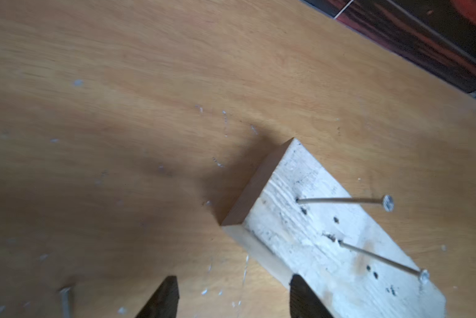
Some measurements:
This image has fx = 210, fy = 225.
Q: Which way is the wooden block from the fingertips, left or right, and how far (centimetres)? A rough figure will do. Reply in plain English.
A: Approximately 12 cm right.
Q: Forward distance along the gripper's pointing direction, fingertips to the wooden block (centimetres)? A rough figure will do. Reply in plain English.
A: Something like 3 cm.
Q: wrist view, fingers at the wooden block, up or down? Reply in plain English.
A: It's down.
